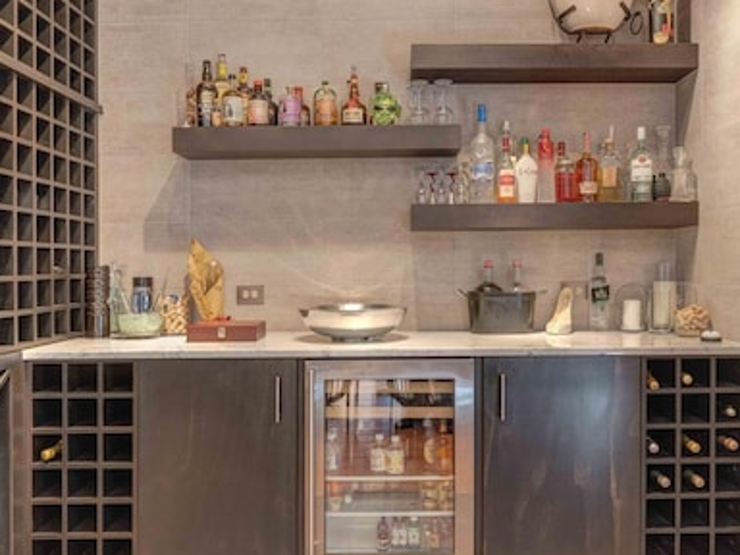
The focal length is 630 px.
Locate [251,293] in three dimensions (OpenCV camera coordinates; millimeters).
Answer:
(-524, 71, 2749)

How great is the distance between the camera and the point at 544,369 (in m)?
2.21

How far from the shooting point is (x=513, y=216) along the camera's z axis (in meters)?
2.54

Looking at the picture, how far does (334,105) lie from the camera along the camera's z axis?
8.42 ft

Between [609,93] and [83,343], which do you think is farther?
[609,93]

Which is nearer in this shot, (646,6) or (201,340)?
(201,340)

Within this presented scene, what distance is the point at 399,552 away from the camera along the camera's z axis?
222 cm

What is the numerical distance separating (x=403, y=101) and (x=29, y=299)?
5.61ft

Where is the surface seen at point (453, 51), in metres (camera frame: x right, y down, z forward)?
(0.33, -0.91, 2.52)

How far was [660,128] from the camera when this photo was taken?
2731 mm

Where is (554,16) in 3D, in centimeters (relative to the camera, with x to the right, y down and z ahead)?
(80, -115, 277)

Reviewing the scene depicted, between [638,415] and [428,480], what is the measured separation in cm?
76

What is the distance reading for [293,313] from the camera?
277 cm

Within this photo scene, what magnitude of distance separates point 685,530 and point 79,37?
9.76 feet

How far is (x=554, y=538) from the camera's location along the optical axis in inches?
87.2

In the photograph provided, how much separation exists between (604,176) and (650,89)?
48 cm

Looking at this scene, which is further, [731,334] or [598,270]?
[598,270]

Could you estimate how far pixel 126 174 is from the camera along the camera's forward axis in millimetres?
2749

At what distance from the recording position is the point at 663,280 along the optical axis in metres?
2.72

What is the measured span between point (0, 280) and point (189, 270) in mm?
737

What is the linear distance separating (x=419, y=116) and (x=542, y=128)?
21.9 inches
